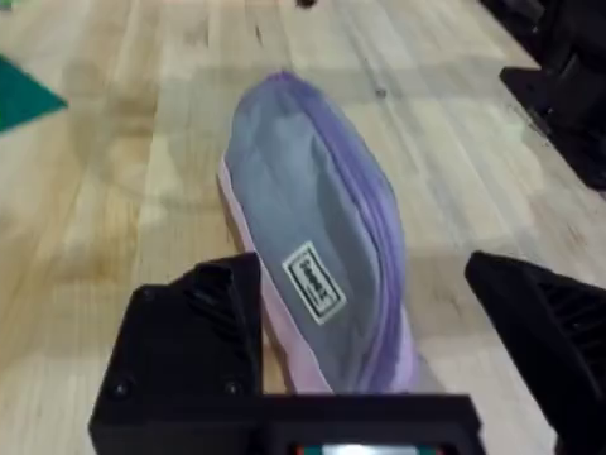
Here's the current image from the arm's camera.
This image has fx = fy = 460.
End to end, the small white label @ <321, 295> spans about 39 millimetres.
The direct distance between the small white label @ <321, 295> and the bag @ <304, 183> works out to 62 millimetres.
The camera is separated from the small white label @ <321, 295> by 225 millimetres.
